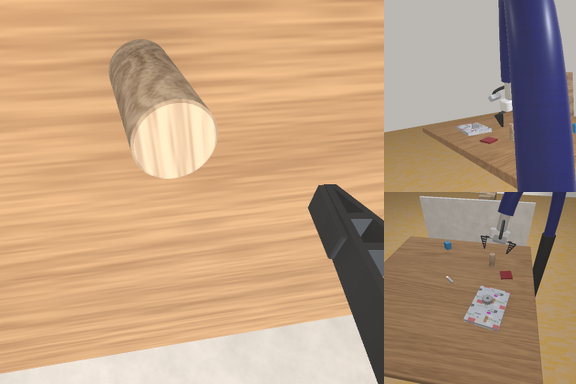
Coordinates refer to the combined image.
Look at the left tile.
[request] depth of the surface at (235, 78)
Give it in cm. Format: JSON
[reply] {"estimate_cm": 19.8}
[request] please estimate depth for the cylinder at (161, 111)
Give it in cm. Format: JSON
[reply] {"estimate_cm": 11.7}
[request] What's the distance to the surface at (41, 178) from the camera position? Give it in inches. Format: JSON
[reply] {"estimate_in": 7.9}
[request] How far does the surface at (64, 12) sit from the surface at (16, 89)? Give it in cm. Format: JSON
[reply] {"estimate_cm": 4.2}
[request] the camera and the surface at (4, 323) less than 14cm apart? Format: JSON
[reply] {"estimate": false}
